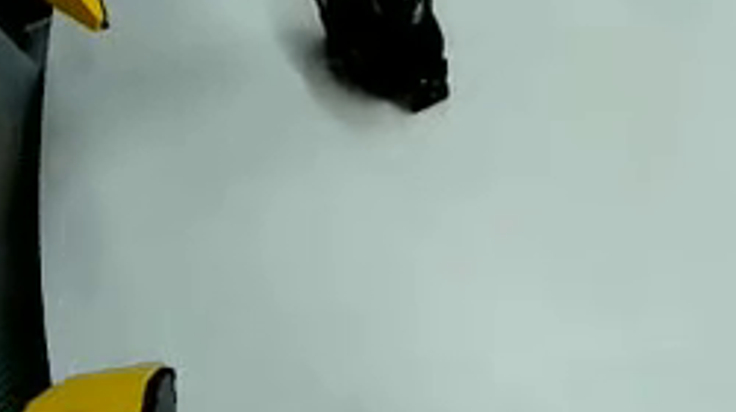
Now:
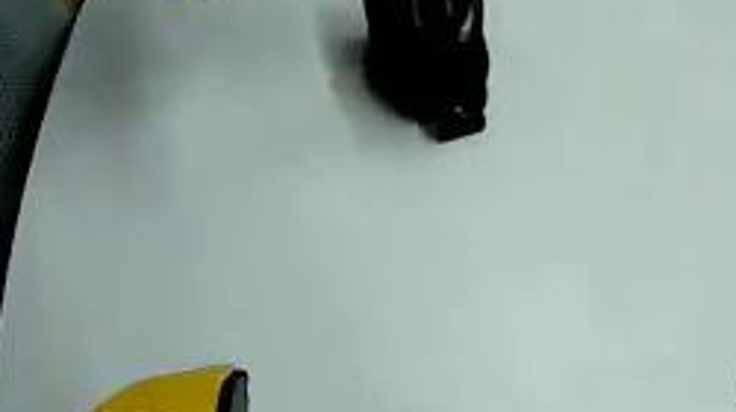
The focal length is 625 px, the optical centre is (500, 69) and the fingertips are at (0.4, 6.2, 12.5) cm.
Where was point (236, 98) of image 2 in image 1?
[218, 109]
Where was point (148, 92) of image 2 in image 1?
[131, 120]
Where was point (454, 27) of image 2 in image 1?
[409, 11]
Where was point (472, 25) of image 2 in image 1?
[423, 8]
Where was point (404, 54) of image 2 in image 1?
[369, 41]
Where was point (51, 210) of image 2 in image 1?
[62, 250]
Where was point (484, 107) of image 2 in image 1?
[447, 77]
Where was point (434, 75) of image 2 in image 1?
[398, 55]
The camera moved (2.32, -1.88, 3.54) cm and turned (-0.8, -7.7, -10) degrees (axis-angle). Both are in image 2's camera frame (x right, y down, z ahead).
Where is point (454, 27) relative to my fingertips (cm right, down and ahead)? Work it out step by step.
In image 1: (409, 11)
Lens distortion: small
Corrected for the turn = (409, 11) rotated by (0.8, 7.7, 10) degrees = (505, -5)
Parallax in x = 505 - 454 = 51 px
Pixels from centre = 505 - 500 = 5 px
Depth = (focal length * move right - pixels from centre * move ahead) / parallax = (625 * 2.32 - 5 * 3.54) / 51 = (1450 - 17.7) / 51 = 1432.3 / 51 = 28.1 cm
Right of the camera = (x - centre x) * depth / focal length = (454 - 500) * 28.1 / 625 = -2.1 cm
Down from the camera = (y - centre y) * depth / focal length = (27 - 69) * 28.1 / 625 = -1.9 cm
Offset = (right, down, depth) - fingertips = (-2.1, -1.9, 28.1) - (0.4, 6.2, 12.5) = (-2.5, -8.1, 15.6) cm
Between the fingers? no
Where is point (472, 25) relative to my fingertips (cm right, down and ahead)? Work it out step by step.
In image 1: (423, 8)
Lens distortion: small
Corrected for the turn = (423, 8) rotated by (0.8, 7.7, 10) degrees = (519, -5)
Parallax in x = 519 - 472 = 47 px
Pixels from centre = 519 - 500 = 19 px
Depth = (focal length * move right - pixels from centre * move ahead) / parallax = (625 * 2.32 - 19 * 3.54) / 47 = (1450 - 67.26) / 47 = 1382.74 / 47 = 29.4 cm
Right of the camera = (x - centre x) * depth / focal length = (472 - 500) * 29.4 / 625 = -1.3 cm
Down from the camera = (y - centre y) * depth / focal length = (25 - 69) * 29.4 / 625 = -2.1 cm
Offset = (right, down, depth) - fingertips = (-1.3, -2.1, 29.4) - (0.4, 6.2, 12.5) = (-1.7, -8.3, 16.9) cm
Between the fingers? no
